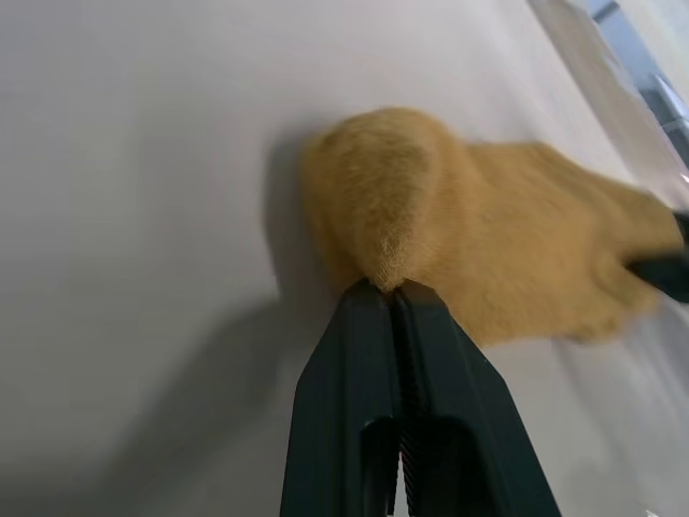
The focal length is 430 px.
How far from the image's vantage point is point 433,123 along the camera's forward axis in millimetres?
115

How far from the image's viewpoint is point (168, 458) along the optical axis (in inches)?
2.96

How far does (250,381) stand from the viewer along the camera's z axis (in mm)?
89

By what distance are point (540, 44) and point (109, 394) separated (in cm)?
47.0

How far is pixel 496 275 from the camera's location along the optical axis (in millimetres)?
127

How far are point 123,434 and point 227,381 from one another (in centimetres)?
2.1

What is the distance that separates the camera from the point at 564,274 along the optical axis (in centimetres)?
16.0

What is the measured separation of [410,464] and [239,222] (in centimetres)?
6.7

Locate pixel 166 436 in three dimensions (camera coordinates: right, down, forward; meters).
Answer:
(-0.033, 0.032, 0.076)

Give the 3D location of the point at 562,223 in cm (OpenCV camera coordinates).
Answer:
(8.6, -1.4, 16.7)

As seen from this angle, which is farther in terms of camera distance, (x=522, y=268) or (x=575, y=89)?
(x=575, y=89)

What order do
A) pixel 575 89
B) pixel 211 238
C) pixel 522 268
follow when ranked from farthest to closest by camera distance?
pixel 575 89
pixel 522 268
pixel 211 238

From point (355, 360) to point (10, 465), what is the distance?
5.6 centimetres

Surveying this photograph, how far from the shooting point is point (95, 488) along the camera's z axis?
0.225 ft

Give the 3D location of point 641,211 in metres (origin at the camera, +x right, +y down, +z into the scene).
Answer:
(0.135, -0.022, 0.192)

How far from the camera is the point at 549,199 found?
170mm

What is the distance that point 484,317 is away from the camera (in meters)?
0.120

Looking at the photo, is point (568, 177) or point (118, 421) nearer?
point (118, 421)

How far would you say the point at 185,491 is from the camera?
7.4 centimetres

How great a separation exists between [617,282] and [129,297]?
191 millimetres

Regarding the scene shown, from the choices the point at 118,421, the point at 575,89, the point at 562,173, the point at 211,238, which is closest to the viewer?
the point at 118,421

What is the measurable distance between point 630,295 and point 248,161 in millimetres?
175
